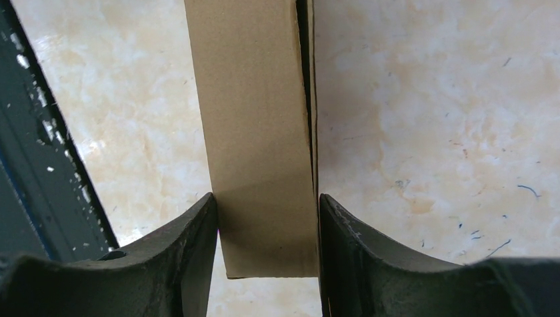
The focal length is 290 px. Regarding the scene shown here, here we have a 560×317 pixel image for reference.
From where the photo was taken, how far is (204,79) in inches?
4.96

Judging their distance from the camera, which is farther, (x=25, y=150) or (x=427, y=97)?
(x=25, y=150)

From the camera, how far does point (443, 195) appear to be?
0.238m

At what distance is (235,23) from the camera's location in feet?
0.391

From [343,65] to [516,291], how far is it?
211 mm

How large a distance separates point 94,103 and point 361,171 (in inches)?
9.30

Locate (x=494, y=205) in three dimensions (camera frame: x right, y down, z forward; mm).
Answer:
(177, 39, 236)

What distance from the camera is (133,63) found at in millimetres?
238

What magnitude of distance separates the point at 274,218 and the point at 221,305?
19.5cm

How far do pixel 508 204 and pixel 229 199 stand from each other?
23.5 centimetres

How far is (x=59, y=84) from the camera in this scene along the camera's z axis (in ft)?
0.813

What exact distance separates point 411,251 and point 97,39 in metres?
0.275

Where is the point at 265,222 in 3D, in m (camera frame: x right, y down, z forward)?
(-0.007, 0.029, 0.132)

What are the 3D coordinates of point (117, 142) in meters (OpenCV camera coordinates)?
(-0.145, -0.014, 0.254)

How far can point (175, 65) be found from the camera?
0.774 ft

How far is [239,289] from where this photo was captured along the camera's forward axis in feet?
0.896

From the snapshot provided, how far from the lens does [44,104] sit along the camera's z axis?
0.252 metres

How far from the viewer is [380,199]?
0.243 metres

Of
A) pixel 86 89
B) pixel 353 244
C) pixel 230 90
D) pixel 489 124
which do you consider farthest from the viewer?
pixel 86 89

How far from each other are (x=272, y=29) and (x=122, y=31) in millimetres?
179

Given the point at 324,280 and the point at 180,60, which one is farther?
the point at 180,60

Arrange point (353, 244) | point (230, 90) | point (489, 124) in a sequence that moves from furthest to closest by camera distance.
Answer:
point (489, 124) → point (230, 90) → point (353, 244)

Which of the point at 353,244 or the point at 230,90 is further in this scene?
the point at 230,90
